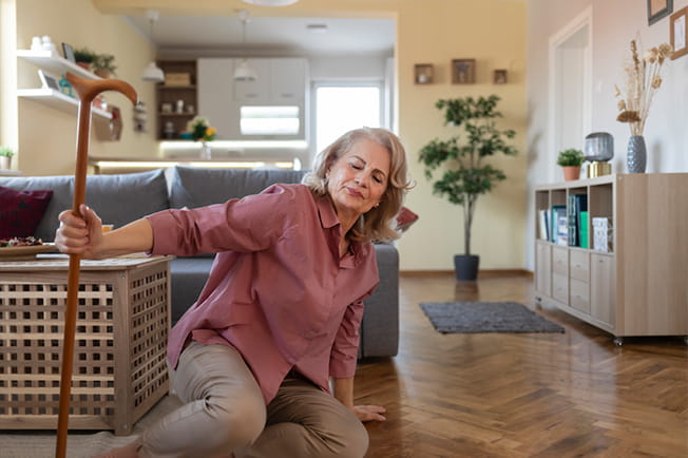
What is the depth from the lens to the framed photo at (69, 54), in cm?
537.1
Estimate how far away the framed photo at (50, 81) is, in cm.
484.8
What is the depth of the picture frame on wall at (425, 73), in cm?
671.1
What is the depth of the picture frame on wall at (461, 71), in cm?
667.6
